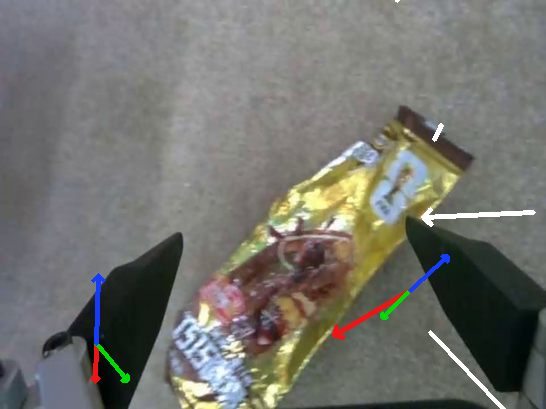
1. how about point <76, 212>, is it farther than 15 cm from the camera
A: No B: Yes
B: Yes
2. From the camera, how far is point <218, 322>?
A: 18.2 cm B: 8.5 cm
A: 18.2 cm
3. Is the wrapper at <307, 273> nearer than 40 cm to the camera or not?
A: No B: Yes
B: Yes
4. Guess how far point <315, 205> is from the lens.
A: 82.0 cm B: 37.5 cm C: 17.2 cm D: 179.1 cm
C: 17.2 cm
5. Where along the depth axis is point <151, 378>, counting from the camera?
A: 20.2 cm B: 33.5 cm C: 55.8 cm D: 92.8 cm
A: 20.2 cm
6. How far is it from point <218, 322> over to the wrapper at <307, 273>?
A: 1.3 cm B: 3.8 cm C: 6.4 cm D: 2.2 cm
C: 6.4 cm
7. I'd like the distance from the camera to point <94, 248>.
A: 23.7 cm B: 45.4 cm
A: 23.7 cm
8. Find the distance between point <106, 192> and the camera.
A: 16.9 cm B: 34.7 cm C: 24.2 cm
C: 24.2 cm
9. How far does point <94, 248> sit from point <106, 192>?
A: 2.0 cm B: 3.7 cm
B: 3.7 cm
